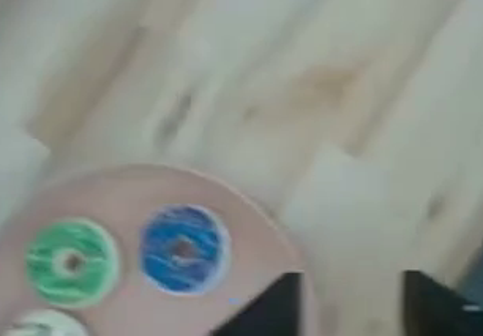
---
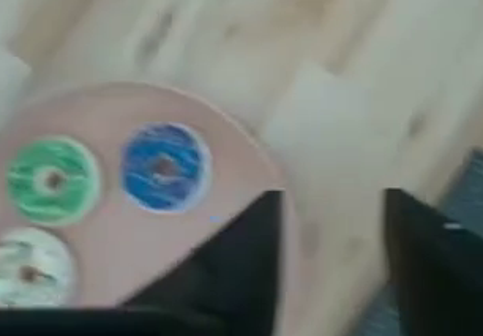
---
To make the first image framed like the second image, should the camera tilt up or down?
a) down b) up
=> a
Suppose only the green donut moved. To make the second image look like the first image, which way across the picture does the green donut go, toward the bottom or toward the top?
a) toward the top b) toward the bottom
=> b
